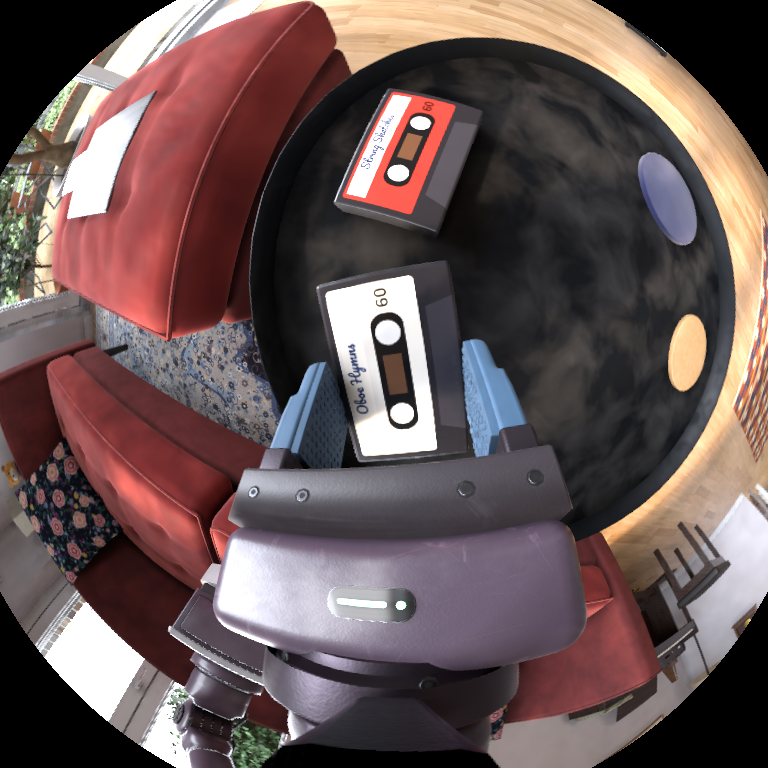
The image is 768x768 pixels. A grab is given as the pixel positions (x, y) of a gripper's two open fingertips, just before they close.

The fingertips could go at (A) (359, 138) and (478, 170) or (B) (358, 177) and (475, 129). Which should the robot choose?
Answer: A

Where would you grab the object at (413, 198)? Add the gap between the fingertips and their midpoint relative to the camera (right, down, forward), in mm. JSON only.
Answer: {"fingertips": [[351, 147], [477, 181]], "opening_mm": 86, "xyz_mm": [18, -142, 124]}

